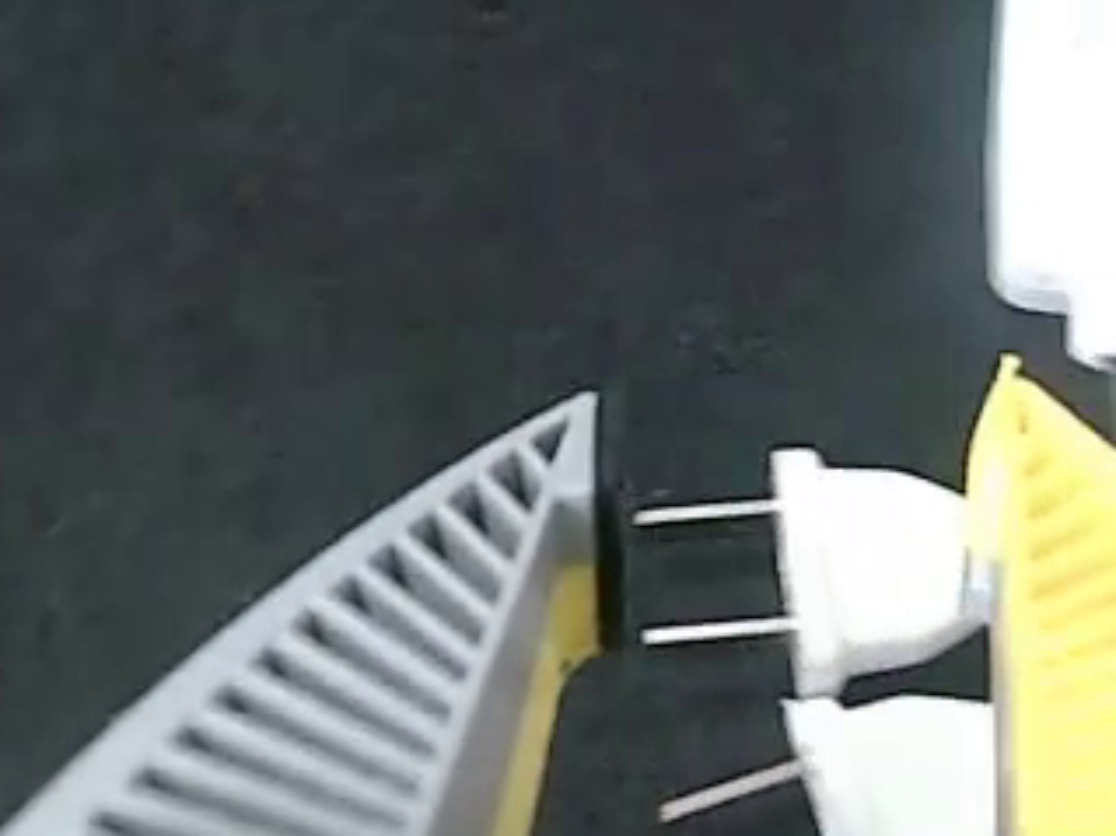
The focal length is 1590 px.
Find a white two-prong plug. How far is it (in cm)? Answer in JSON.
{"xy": [876, 568], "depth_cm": 15.5}
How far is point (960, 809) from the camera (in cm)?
14.8
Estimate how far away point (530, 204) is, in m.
0.184
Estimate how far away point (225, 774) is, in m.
0.085
